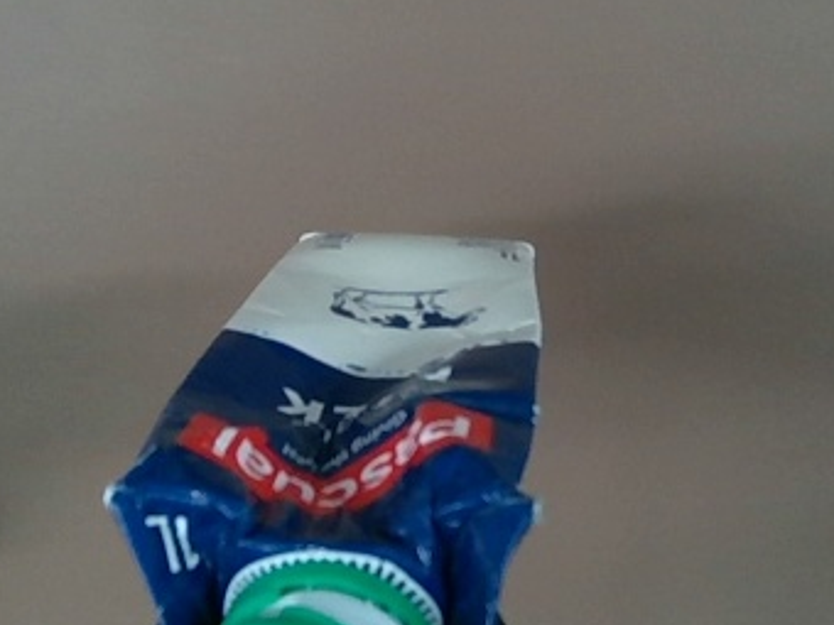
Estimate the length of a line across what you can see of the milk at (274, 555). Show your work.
Physical size ≈ 4.6 cm
Endpoints: (132, 552), (512, 561)
Apparent size = √((512 − 132)² + (561 − 552)²) = 380 px
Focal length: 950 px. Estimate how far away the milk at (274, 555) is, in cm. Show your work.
Depth = focal length × physical size / apparent size = 950 × 4.6 / 380 = 11.5 cm
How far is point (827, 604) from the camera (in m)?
0.577
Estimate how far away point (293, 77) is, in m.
0.495
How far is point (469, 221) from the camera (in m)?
0.514
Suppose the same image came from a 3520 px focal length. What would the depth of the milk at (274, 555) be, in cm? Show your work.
Depth = focal length × physical size / apparent size = 3520 × 4.6 / 380 = 42.6 cm
